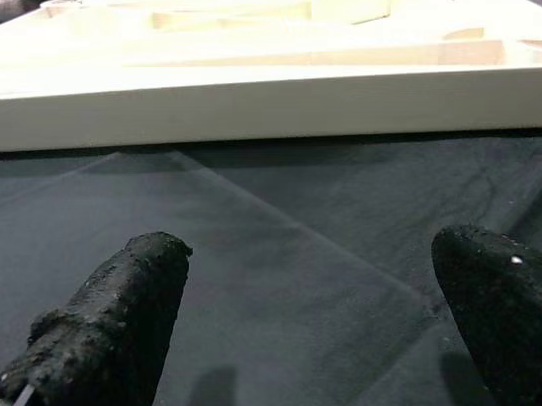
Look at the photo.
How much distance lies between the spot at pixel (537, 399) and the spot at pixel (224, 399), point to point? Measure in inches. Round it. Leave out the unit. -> 3
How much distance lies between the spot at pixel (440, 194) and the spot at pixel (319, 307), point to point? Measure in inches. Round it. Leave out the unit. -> 3
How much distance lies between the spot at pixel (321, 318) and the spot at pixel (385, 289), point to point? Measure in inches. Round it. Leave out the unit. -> 1
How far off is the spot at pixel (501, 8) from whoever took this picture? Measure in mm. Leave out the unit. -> 280
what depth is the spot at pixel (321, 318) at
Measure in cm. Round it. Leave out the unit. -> 13
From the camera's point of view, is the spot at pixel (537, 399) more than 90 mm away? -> No.
